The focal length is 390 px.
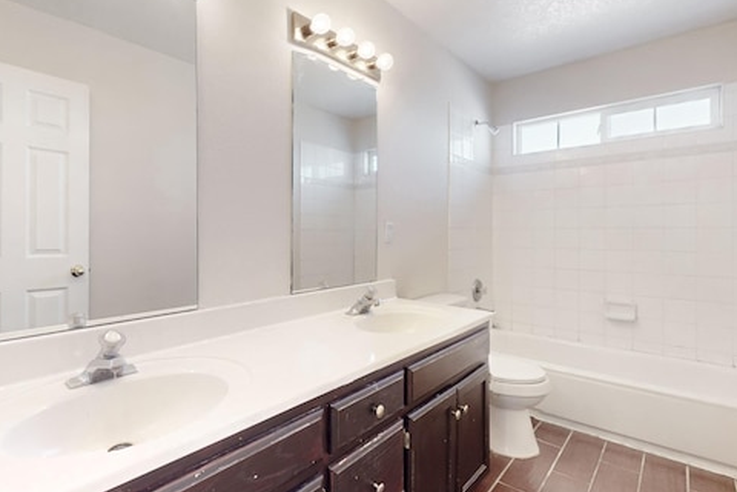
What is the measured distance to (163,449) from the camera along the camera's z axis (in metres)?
0.63

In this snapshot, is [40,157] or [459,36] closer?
[40,157]

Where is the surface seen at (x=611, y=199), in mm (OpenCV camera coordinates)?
(1740, -350, 3013)

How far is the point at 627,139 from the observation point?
2.96 m

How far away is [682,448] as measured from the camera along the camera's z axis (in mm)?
2233

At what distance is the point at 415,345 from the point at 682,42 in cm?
288

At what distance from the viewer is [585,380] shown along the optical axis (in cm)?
247

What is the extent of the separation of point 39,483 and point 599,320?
3.34 metres

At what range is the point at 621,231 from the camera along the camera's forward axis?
2.99 m

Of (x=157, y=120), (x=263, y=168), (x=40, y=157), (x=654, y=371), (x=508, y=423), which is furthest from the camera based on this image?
(x=654, y=371)

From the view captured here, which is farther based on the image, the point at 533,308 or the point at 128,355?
the point at 533,308

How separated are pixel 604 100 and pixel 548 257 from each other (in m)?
1.21

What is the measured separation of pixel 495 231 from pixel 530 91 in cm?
117

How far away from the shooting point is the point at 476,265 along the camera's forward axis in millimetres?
3200

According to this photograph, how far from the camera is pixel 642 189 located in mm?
2919

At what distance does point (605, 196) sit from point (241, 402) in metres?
3.06

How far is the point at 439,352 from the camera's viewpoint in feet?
4.81

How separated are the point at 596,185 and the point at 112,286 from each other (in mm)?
3193

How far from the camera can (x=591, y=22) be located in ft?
8.18

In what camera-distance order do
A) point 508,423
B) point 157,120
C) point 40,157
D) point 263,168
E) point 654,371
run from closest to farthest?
point 40,157 → point 157,120 → point 263,168 → point 508,423 → point 654,371

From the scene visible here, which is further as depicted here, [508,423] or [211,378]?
[508,423]

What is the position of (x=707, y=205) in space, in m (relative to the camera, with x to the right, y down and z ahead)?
(2.15, -0.27, 2.73)

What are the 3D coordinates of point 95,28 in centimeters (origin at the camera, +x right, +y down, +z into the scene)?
(-79, -63, 102)
